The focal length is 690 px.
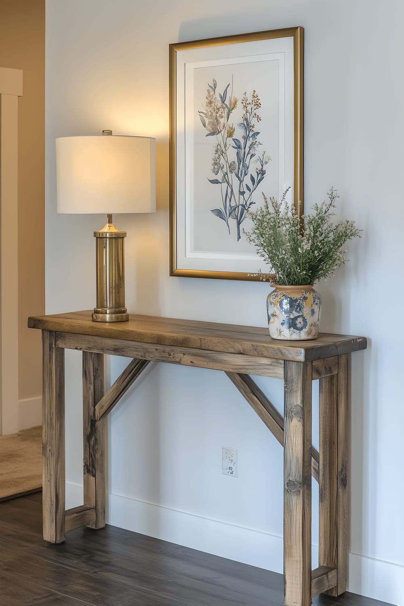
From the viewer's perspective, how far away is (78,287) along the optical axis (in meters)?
3.17

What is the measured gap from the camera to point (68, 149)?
8.59 ft

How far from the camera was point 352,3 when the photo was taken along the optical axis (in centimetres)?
231

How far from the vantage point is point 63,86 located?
315 centimetres

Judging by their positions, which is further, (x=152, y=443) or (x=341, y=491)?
(x=152, y=443)

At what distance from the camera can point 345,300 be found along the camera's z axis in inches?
94.4

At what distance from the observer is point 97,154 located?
8.42ft

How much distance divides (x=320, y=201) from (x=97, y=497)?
160 centimetres

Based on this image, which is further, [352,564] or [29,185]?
[29,185]

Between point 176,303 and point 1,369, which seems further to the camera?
point 1,369

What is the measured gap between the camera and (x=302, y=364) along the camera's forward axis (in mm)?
2080

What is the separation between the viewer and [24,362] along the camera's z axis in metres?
4.64

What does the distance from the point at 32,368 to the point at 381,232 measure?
3032mm

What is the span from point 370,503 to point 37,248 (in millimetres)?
3062

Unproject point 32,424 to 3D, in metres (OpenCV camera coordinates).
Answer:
(-1.14, 0.82, 4.66)

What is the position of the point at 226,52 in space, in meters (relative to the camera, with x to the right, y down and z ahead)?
(0.09, -0.94, 2.59)

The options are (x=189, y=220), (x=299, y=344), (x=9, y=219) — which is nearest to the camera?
(x=299, y=344)

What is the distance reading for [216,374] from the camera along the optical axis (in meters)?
2.76

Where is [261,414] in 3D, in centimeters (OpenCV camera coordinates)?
(21, 40, 249)

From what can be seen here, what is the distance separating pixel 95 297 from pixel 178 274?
427 mm

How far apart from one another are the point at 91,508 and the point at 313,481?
1035 millimetres

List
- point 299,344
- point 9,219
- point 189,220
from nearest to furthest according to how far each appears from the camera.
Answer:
point 299,344, point 189,220, point 9,219

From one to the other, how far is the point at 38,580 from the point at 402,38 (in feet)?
7.36
